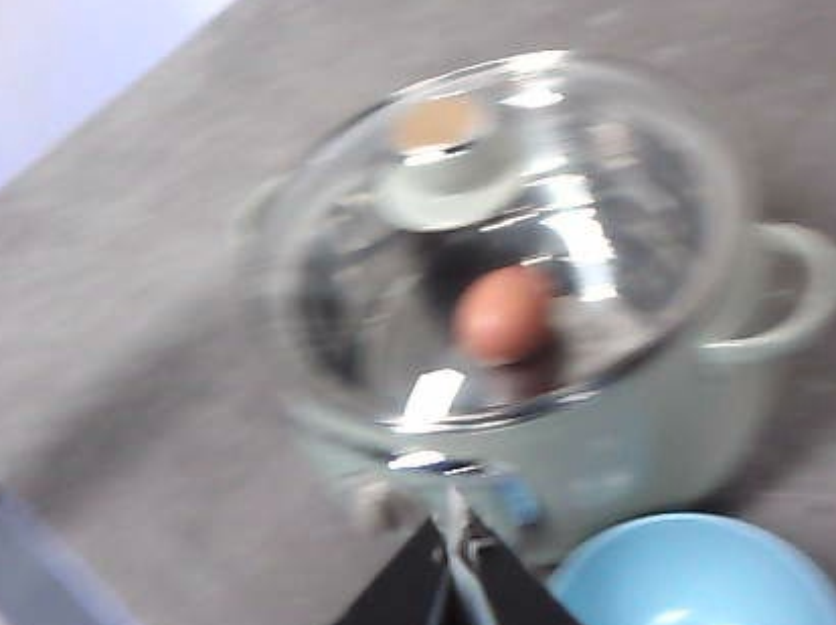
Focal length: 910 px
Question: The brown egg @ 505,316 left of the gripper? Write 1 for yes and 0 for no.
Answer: 0

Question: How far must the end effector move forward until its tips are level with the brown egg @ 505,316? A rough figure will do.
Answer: Around 0.31 m.

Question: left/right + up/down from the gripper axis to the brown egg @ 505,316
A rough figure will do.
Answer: 0.03 m to the right; 0.07 m down.

